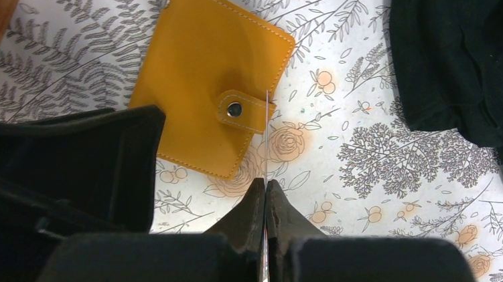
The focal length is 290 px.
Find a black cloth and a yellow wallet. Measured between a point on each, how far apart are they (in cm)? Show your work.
Black cloth: pixel (469, 32), depth ~ 17.9 cm
Yellow wallet: pixel (218, 53), depth ~ 17.1 cm
Difference in the image plane ~ 15.6 cm
Depth difference = 17.9 - 17.1 = 0.8 cm
Total distance = sqrt(difference in the image plane**2 + depth difference**2) = sqrt(15.6**2 + 0.8**2) = 15.6 cm
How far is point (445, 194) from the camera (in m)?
0.24
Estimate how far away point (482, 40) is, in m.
0.18
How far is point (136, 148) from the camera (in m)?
0.15
